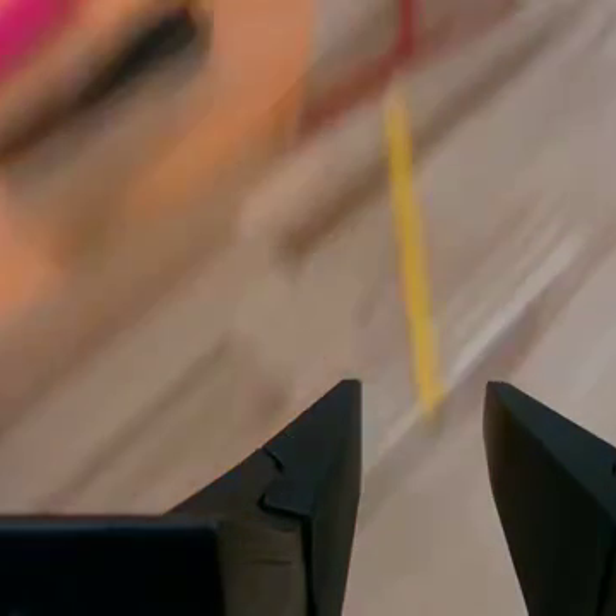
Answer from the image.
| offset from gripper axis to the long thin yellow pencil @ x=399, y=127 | 0.2 cm left and 4.8 cm up |
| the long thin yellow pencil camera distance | 28.8 cm |
